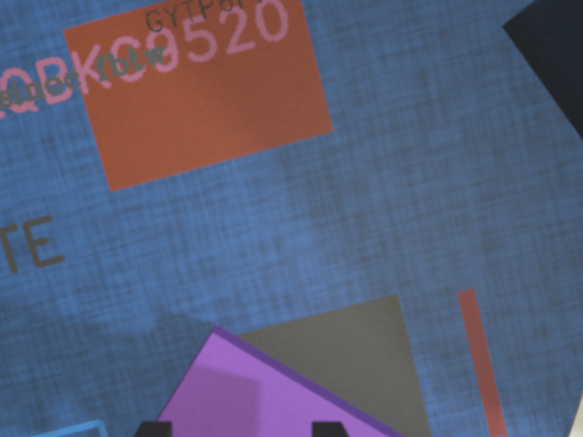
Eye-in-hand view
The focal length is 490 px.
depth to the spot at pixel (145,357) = 0.11 metres.
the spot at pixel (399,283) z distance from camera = 0.12 metres.
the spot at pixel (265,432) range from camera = 0.11 metres.
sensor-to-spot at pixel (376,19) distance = 0.11 metres.
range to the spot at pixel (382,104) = 0.11 metres.
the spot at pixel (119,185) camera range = 0.11 metres.
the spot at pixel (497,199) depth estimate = 0.12 metres.
